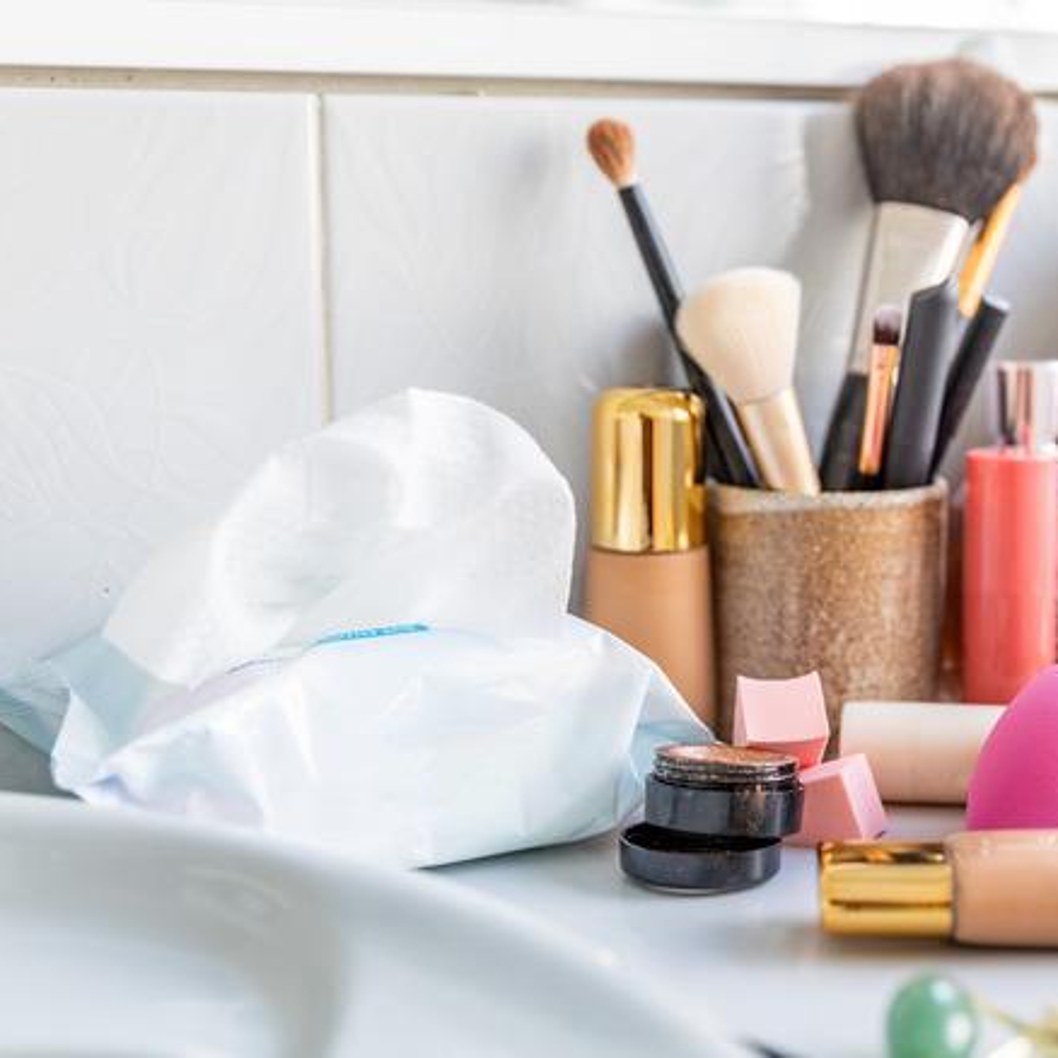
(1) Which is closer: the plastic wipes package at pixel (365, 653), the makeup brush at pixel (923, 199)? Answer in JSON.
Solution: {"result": "plastic wipes package"}
